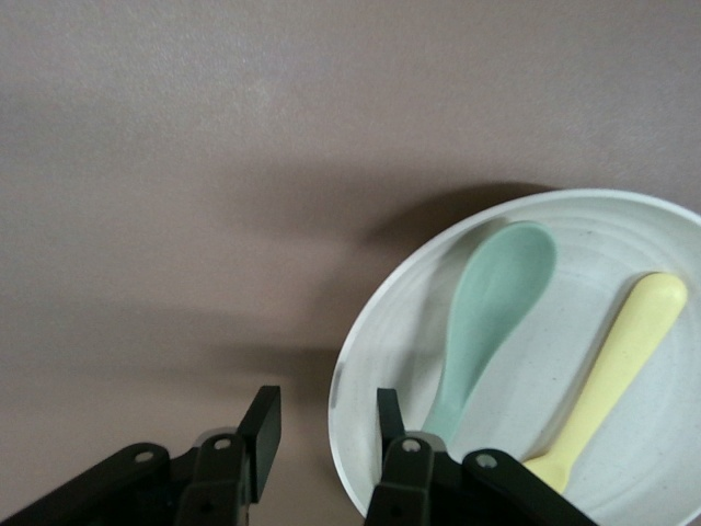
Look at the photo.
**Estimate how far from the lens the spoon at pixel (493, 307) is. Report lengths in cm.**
18cm.

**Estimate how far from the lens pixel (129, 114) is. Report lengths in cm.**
16cm.

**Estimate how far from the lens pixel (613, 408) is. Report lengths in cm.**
21cm.

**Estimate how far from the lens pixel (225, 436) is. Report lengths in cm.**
12cm.

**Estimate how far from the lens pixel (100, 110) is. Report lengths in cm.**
16cm.

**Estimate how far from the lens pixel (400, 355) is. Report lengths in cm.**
19cm.

